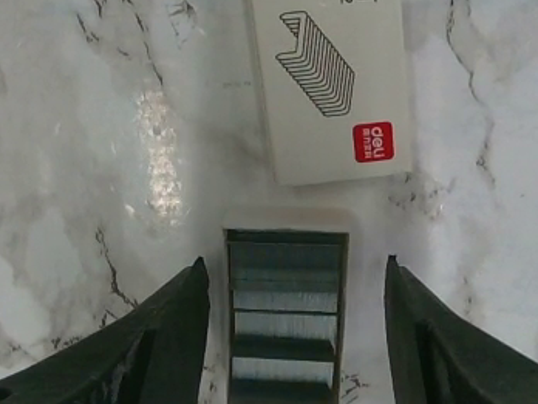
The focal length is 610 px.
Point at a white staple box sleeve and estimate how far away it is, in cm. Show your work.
Pixel: (326, 47)
Endpoints: (256, 57), (402, 39)
Span in pixels = sqrt((402 - 256)^2 + (57 - 39)^2) = 147 px
Actual span ≈ 3.0 cm
Distance = focal length * actual span / span in pixels = 610 * 3.0 / 147 = 12.4 cm
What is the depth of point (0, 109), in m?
0.14
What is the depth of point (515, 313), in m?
0.16
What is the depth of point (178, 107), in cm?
14.4
